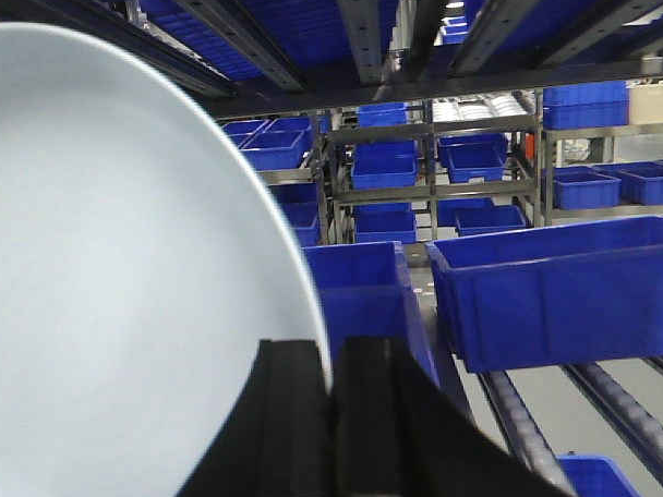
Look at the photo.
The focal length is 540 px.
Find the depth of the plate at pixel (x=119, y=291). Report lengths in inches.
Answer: ~6.6 in
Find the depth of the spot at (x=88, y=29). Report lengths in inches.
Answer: ~27.5 in
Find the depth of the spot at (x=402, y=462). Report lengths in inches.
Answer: ~3.3 in
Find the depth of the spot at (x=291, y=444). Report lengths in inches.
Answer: ~3.3 in
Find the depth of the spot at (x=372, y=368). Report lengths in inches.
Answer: ~4.2 in
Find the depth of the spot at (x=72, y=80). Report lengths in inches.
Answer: ~6.1 in
